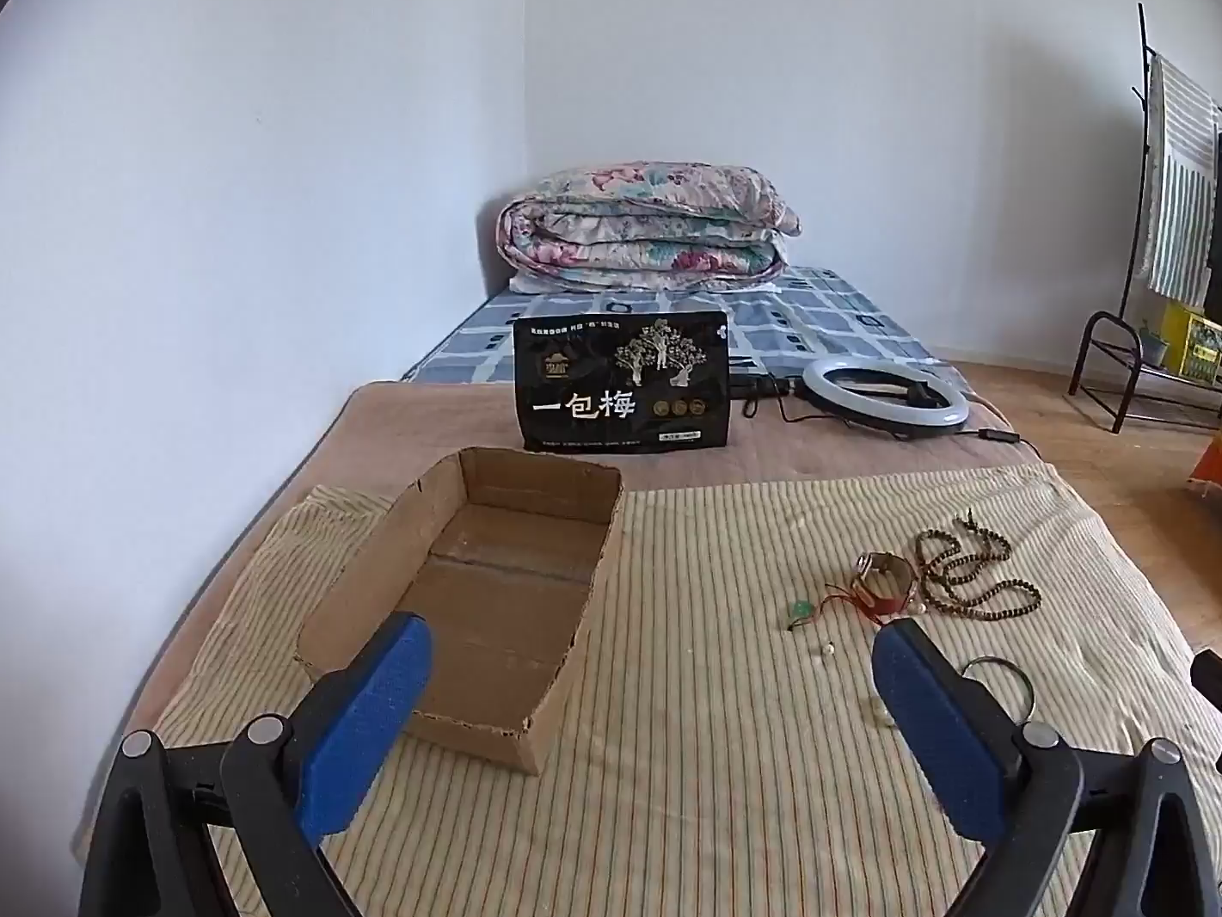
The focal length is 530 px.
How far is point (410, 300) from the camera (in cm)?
86.2
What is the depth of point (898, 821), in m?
0.240
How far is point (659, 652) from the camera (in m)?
0.363
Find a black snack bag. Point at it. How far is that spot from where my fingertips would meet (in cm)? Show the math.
Where the fingertips would meet: pixel (646, 606), depth ≈ 13.1 cm
Black snack bag: pixel (600, 381), depth ≈ 57.6 cm
Ahead = object depth - fingertip depth = 57.6 - 13.1 = 44.5 cm
Right of the fingertips ≈ -5.1 cm
Down from the fingertips ≈ -13.0 cm
Distance = sqrt(ahead^2 + right^2 + down^2) = sqrt(44.5^2 + (-5.1)^2 + (-13.0)^2) = 46.6 cm
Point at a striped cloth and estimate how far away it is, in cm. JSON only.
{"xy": [729, 815], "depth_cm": 25.7}
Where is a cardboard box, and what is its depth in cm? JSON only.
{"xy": [500, 548], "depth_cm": 44.4}
